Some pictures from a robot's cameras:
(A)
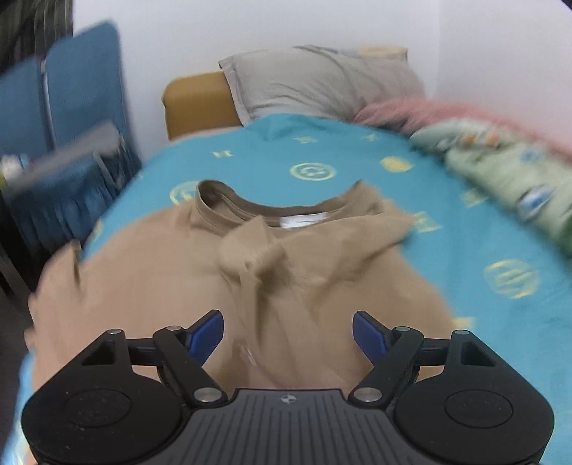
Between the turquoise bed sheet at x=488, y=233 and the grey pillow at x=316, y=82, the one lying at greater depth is the grey pillow.
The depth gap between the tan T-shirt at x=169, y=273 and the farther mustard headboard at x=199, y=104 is 21 inches.
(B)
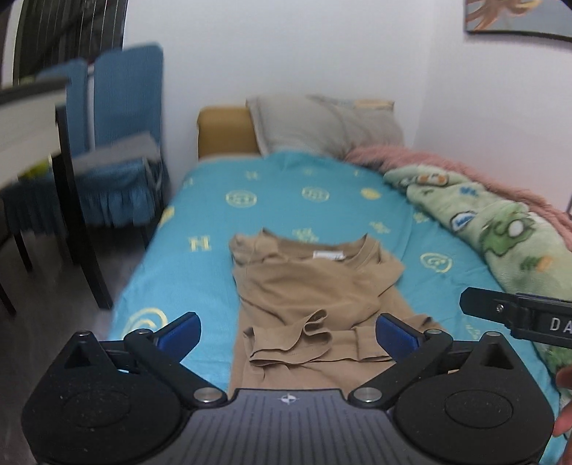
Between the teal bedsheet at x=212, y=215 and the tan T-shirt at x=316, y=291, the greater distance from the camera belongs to the teal bedsheet.
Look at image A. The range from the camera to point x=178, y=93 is 30 inches.
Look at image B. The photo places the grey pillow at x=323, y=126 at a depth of 40 inches.
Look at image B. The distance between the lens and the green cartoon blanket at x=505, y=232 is 19 inches.
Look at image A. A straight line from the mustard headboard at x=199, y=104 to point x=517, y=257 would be 35 inches long.
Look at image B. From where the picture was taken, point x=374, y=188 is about 34 inches away.
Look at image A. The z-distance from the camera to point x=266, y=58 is 28 inches.
